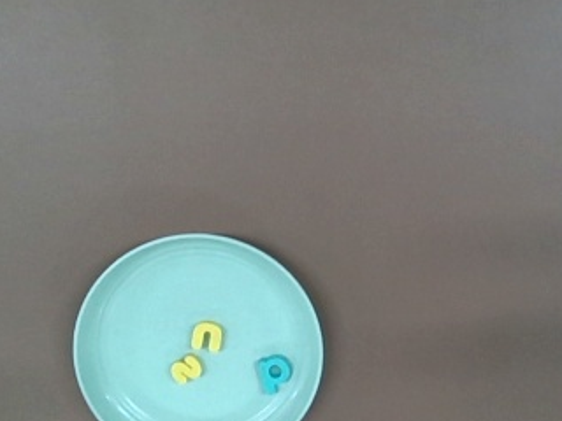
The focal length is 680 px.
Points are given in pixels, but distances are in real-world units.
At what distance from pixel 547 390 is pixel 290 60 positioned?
34.9 cm

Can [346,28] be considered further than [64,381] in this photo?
No

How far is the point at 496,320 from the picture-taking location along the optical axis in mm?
556

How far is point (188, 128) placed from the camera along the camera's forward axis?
53.5cm

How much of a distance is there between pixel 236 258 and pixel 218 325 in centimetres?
5.8

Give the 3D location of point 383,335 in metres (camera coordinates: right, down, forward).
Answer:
(0.086, 0.105, 0.558)

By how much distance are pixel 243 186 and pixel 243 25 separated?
12.2 cm

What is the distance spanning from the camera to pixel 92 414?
56.9cm

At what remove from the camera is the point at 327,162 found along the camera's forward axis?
53.9 centimetres

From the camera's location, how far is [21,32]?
1.725ft

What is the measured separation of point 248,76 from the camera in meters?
0.530

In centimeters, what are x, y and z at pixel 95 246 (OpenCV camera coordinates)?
(-14.8, 2.9, 54.8)

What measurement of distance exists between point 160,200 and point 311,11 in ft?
0.609

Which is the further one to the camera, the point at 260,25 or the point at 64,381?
the point at 64,381

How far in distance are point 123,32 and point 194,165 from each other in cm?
11.1

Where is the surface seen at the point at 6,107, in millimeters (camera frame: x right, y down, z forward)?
(-210, -78, 534)

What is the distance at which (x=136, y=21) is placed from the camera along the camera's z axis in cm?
52.4

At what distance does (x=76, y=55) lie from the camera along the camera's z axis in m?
0.528

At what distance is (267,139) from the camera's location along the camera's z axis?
1.760ft

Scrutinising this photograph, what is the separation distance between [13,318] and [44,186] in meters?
0.113
